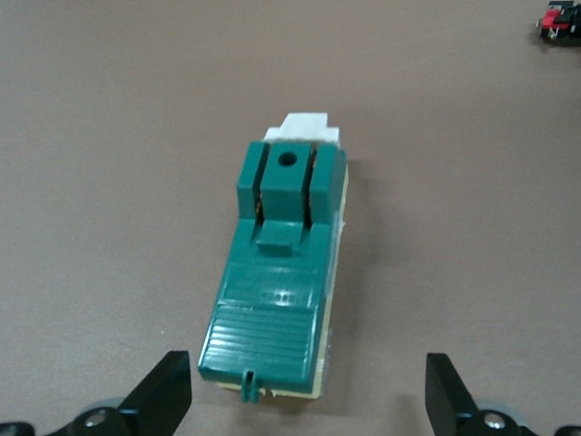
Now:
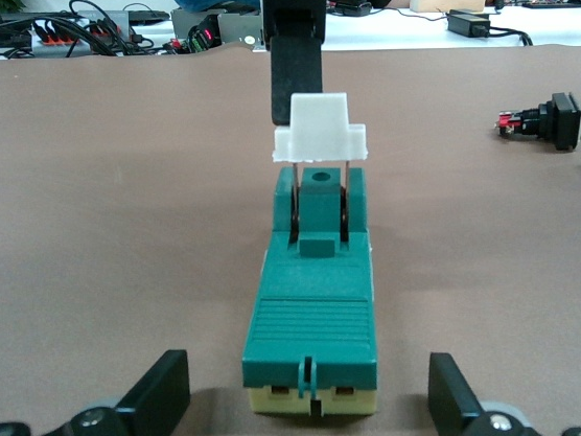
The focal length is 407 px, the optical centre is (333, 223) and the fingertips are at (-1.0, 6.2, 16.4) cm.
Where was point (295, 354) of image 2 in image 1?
[240, 367]
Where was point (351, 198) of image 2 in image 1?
[312, 193]
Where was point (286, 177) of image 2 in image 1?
[252, 160]
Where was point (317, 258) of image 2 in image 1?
[275, 258]
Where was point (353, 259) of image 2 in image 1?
[309, 261]
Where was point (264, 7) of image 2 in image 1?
out of view
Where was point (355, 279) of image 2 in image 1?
[305, 287]
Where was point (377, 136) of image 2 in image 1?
[391, 36]
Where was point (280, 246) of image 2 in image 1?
[243, 239]
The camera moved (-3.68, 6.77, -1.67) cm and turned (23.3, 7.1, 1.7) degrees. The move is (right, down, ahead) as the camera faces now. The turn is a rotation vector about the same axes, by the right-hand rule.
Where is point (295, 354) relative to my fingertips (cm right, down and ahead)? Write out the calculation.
In image 1: (240, 367)
Lens distortion: small
Without the rotation = (240, 367) rotated by (-23.3, -7.1, -1.7) degrees = (157, 618)
Disparity in y = 618 − 354 = 264 px
Pixels from centre = 618 − 223 = 395 px
Depth = (focal length × move down − pixels from centre × move ahead) ÷ disparity = (407 × 6.77 − 395 × (-1.67)) ÷ 264 = (2755.39 − (-659.65)) ÷ 264 = 3415.04 ÷ 264 = 12.9 cm
Right of the camera = (x − centre x) × depth ÷ focal length = (295 − 333) × 12.9 ÷ 407 = -1.2 cm
Down from the camera = (y − centre y) × depth ÷ focal length = (354 − 223) × 12.9 ÷ 407 = 4.2 cm
From the fingertips = (right, down, depth) − fingertips = (-1.2, 4.2, 12.9) − (-1.0, 6.2, 16.4) = (-0.2, -2.0, -3.5) cm
Would closing now pinch that exact spot? no
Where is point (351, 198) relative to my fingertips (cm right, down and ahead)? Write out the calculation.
In image 1: (312, 193)
Lens distortion: small
Without the rotation = (312, 193) rotated by (-23.3, -7.1, -1.7) degrees = (259, 366)
Disparity in y = 366 − 198 = 168 px
Pixels from centre = 366 − 223 = 143 px
Depth = (focal length × move down − pixels from centre × move ahead) ÷ disparity = (407 × 6.77 − 143 × (-1.67)) ÷ 168 = (2755.39 − (-238.81)) ÷ 168 = 2994.2 ÷ 168 = 17.8 cm
Right of the camera = (x − centre x) × depth ÷ focal length = (351 − 333) × 17.8 ÷ 407 = 0.8 cm
Down from the camera = (y − centre y) × depth ÷ focal length = (198 − 223) × 17.8 ÷ 407 = -1.1 cm
From the fingertips = (right, down, depth) − fingertips = (0.8, -1.1, 17.8) − (-1.0, 6.2, 16.4) = (1.8, -7.3, 1.4) cm
Would closing now pinch that exact spot? no
